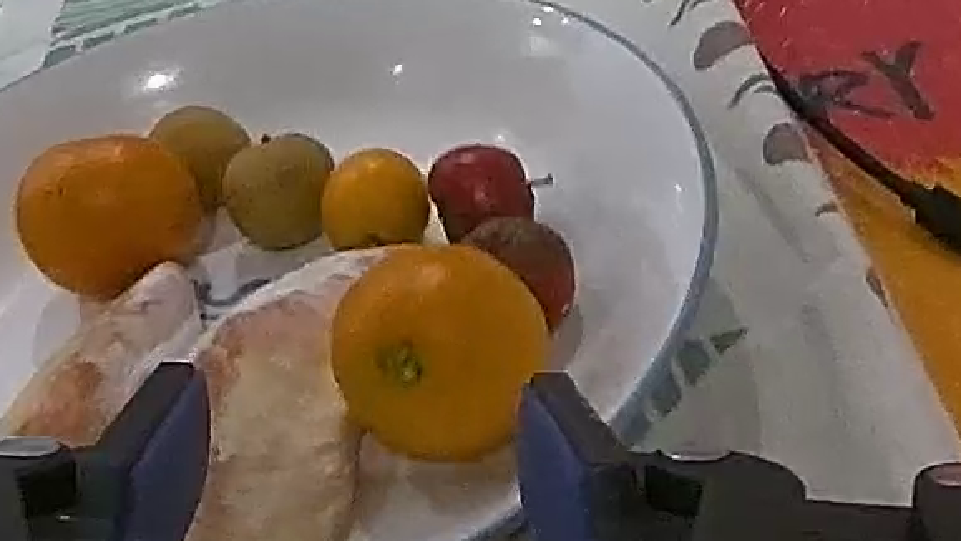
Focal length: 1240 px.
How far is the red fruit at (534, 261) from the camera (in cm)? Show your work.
Physical size ≈ 2.3 cm
Edge pixels: (493, 218), (573, 302)
Apparent size = √((573 − 493)² + (302 − 218)²) = 116 px
Distance from the camera = focal length × physical size ÷ apparent size = 1240 × 2.3 ÷ 116 = 24.6 cm
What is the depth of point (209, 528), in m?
0.205
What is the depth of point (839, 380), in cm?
20.4
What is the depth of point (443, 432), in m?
0.209
